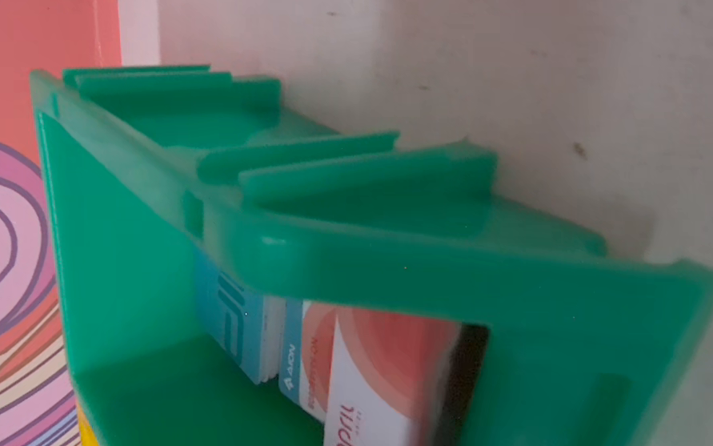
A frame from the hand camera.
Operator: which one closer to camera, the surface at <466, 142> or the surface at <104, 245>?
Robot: the surface at <466, 142>
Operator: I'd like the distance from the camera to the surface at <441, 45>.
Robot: 0.144 m
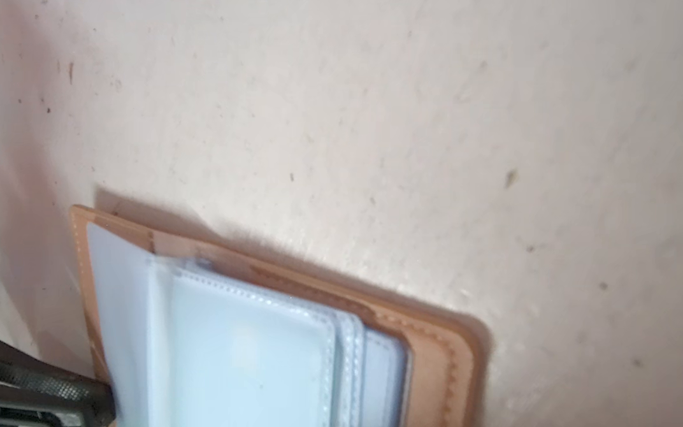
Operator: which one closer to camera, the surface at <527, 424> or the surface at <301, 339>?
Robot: the surface at <527, 424>
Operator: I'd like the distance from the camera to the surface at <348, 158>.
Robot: 0.090 m
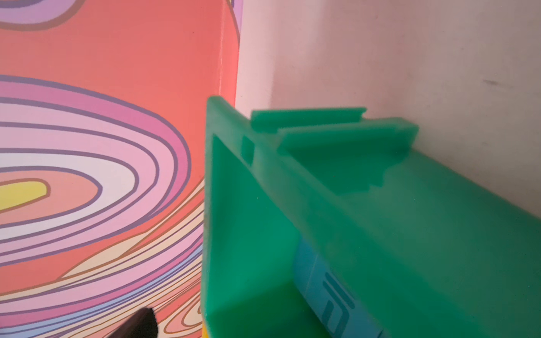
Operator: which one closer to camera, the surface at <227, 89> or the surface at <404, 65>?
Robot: the surface at <404, 65>
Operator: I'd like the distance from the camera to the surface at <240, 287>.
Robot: 0.141 m
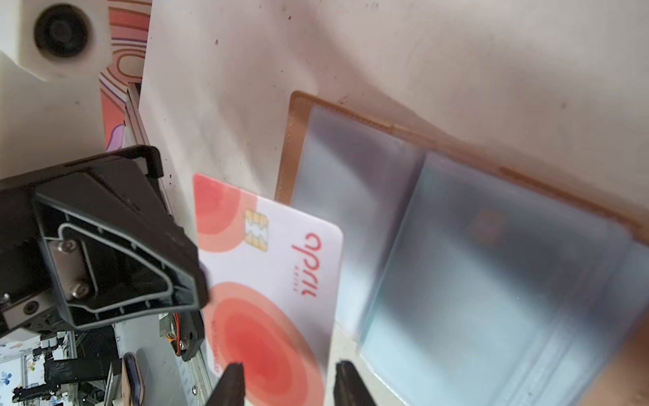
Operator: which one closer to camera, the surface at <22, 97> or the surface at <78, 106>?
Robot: the surface at <22, 97>
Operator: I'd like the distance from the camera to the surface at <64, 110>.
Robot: 0.141 m
